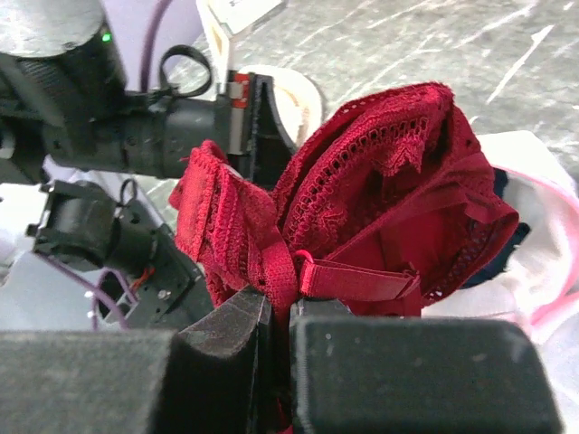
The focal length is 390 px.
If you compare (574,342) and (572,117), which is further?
(572,117)

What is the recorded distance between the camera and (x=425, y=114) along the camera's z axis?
0.375 feet

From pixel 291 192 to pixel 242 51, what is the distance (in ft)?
1.815

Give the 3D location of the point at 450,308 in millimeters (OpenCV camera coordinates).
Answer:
(119, 68, 286)

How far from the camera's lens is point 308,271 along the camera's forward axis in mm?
102

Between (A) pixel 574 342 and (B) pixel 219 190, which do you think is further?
(A) pixel 574 342

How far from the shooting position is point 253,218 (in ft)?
0.346

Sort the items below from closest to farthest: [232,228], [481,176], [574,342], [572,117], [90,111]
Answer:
[232,228] < [481,176] < [90,111] < [574,342] < [572,117]

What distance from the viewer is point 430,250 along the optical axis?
0.480ft

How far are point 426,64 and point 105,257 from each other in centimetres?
41.8

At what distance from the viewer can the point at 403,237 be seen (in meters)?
0.135

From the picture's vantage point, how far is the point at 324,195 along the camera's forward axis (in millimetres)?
112

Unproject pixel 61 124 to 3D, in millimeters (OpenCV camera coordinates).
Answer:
(-128, -52, 224)

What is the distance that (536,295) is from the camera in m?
0.263

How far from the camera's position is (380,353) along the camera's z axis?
32mm

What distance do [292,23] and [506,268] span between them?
46.0cm

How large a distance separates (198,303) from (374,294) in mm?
370

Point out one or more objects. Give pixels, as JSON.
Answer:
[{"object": "dark red lace bra", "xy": [387, 208]}]
